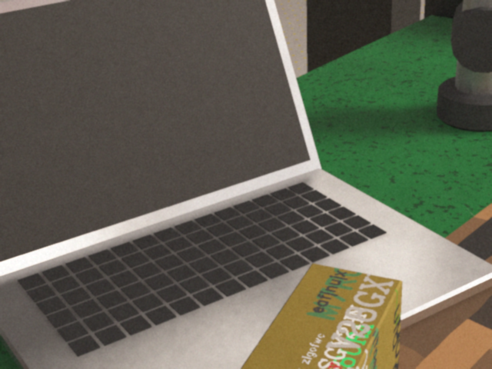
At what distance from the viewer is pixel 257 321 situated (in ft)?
1.92

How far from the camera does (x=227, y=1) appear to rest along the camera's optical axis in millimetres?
759

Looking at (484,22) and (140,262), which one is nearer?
(140,262)

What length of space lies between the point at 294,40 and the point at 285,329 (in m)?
3.18

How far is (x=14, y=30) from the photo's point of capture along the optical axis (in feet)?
2.19

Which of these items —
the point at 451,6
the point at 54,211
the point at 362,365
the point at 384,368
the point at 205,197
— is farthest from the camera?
the point at 451,6

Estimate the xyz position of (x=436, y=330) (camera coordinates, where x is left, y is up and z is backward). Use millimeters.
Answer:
(-129, -99, -589)

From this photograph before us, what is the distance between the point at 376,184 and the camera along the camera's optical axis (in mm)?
790

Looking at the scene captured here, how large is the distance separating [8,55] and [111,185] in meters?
0.13

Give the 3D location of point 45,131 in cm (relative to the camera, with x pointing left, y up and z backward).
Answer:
(15.6, 4.2, -67.4)

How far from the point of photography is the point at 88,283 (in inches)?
25.03

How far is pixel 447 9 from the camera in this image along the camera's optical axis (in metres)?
1.25

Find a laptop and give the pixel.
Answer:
(175, 189)

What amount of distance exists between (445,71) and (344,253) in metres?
0.47

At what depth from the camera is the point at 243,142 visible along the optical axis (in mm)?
757

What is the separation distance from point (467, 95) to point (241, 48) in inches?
10.19

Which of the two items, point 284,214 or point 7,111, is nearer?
point 7,111

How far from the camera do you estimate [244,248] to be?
669 mm
